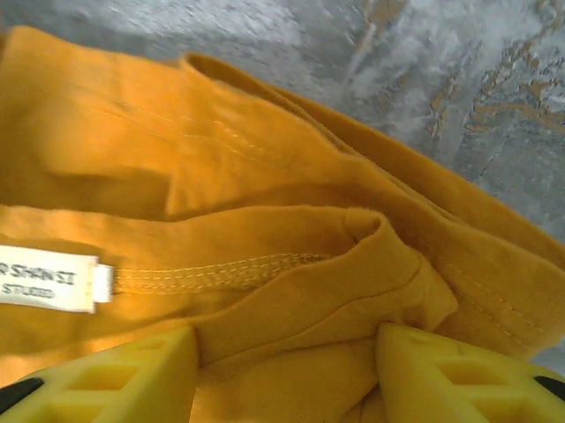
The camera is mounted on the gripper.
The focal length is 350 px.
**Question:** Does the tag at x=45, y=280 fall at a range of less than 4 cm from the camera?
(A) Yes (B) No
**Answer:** (B) No

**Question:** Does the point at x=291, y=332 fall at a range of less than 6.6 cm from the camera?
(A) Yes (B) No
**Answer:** (B) No

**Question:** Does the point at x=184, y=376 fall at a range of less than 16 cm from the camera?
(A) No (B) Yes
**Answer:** (B) Yes

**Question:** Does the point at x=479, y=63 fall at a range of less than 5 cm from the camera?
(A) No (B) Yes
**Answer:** (A) No

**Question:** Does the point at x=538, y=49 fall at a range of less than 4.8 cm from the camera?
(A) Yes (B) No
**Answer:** (B) No

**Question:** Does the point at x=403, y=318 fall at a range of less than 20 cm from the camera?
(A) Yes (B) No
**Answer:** (A) Yes

